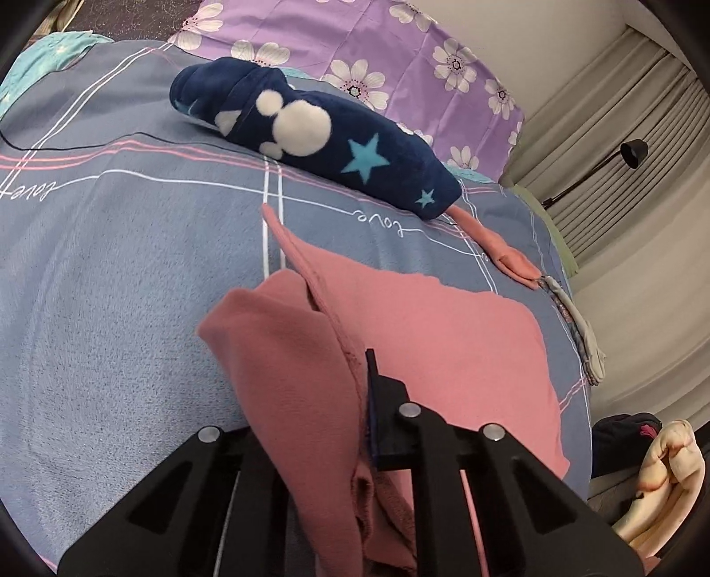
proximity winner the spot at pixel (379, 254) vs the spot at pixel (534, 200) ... spot at pixel (379, 254)
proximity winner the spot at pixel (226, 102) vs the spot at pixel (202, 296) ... spot at pixel (202, 296)
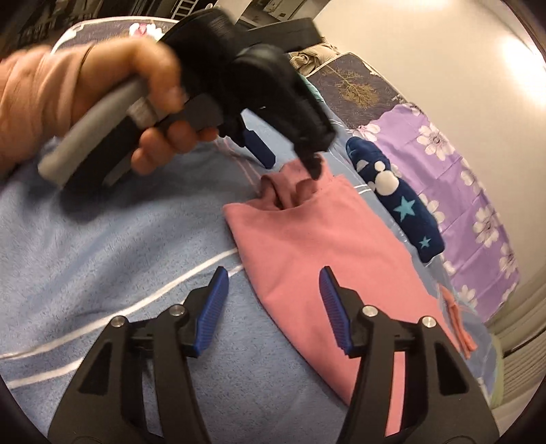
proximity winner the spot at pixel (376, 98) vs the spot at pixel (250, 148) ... spot at pixel (250, 148)
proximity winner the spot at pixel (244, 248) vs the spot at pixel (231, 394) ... spot at pixel (231, 394)
